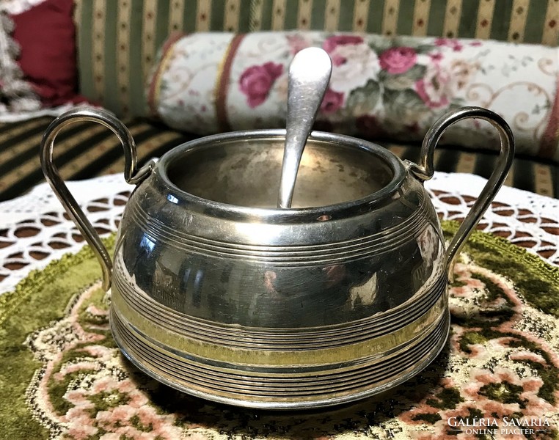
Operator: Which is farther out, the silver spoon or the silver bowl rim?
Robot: silver spoon
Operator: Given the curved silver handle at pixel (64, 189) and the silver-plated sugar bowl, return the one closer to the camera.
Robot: silver-plated sugar bowl
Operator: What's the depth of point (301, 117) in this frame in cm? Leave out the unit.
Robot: 31.5
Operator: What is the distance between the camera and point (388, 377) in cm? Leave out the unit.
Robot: 27.0
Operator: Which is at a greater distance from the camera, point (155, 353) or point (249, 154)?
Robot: point (249, 154)
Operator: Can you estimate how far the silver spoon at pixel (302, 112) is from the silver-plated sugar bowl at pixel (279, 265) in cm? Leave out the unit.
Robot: 7.5
